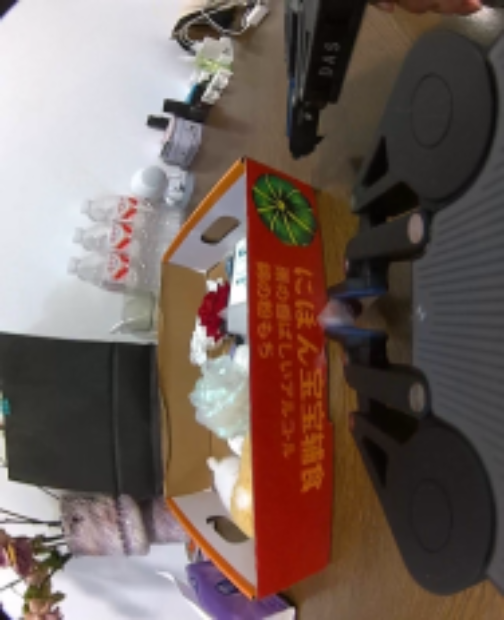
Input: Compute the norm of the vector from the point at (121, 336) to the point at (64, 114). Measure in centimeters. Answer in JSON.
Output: {"result_cm": 60.0}
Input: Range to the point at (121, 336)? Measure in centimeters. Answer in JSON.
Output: {"result_cm": 53.0}
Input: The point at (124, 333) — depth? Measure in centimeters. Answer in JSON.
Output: {"result_cm": 53.4}
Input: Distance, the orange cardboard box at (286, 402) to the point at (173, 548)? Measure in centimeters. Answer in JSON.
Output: {"result_cm": 61.4}
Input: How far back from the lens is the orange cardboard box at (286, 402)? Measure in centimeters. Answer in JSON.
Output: {"result_cm": 17.0}
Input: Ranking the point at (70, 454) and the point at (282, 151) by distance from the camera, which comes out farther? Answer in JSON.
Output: {"result": "point at (70, 454)"}
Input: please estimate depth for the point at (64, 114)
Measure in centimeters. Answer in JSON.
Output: {"result_cm": 48.8}
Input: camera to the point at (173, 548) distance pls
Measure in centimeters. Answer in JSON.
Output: {"result_cm": 47.7}
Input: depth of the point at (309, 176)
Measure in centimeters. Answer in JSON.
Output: {"result_cm": 24.2}
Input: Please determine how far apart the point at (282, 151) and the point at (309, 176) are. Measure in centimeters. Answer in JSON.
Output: {"result_cm": 7.3}
